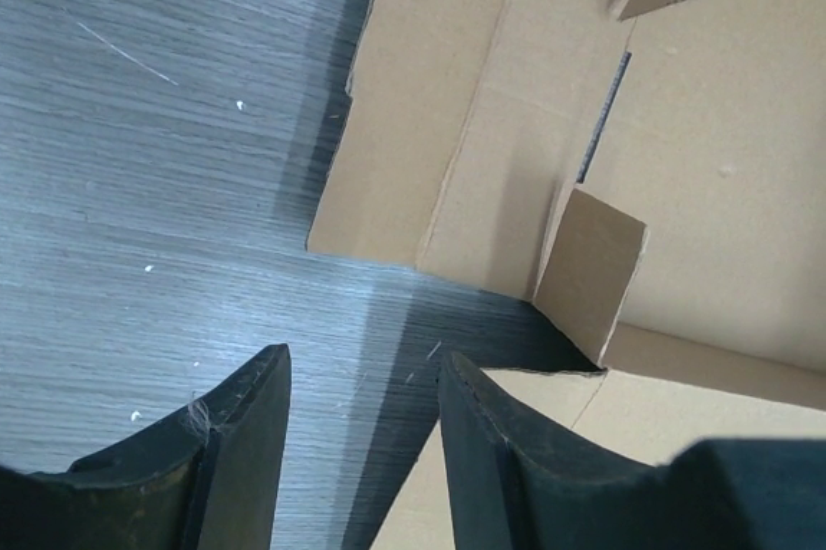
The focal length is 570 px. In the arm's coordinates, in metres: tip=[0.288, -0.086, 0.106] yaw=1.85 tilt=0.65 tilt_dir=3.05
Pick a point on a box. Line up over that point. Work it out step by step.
Box: pixel (527, 71)
Spot straight below the gripper: (299, 267)
Offset right in the image ~ 0.097 m
Offset up in the image ~ 0.081 m
Image right, in the arm's axes = (cos(yaw), sin(yaw)) = (cos(1.85), sin(1.85)) = (-0.276, 0.961)
Image up, in the arm's axes = (-sin(yaw), cos(yaw)) = (-0.961, -0.276)
Move = offset right * image right + offset up * image up = 0.097 * (-0.276, 0.961) + 0.081 * (-0.961, -0.276) = (-0.105, 0.071) m
Target = tip + move = (0.288, -0.086) + (-0.105, 0.071) = (0.183, -0.015) m
Distance to move = sqrt((-0.105)**2 + 0.071**2) = 0.127 m
Lined up before moving (within 0.02 m)? 0.127 >= 0.02, so no
